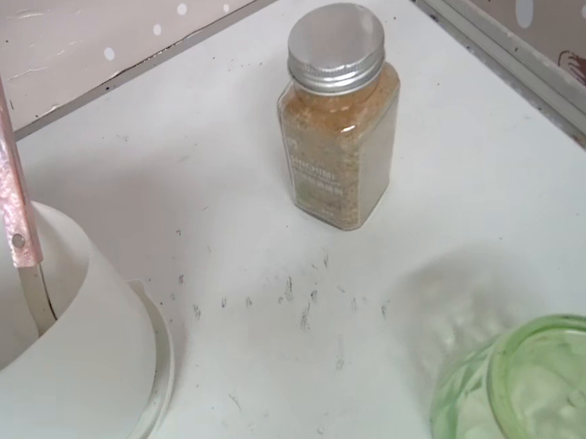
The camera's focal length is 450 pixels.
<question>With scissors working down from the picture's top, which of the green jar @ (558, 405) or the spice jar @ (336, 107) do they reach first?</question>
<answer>the spice jar</answer>
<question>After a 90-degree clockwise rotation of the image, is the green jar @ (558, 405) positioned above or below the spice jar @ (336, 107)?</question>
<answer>below</answer>
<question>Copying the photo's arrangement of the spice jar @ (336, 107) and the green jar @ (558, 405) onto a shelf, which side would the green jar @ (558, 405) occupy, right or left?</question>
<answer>right</answer>
